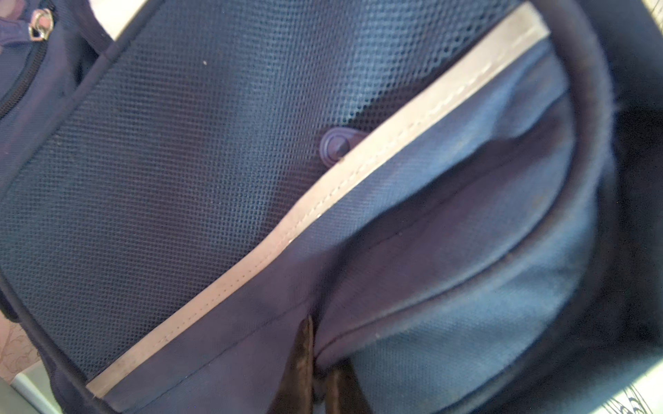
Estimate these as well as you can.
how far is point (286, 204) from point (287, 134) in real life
Approximately 2.4 cm.
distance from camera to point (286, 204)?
Approximately 8.7 cm.
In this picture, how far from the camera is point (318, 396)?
Approximately 7.5 cm.
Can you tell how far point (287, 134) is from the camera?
Approximately 7.9 cm.
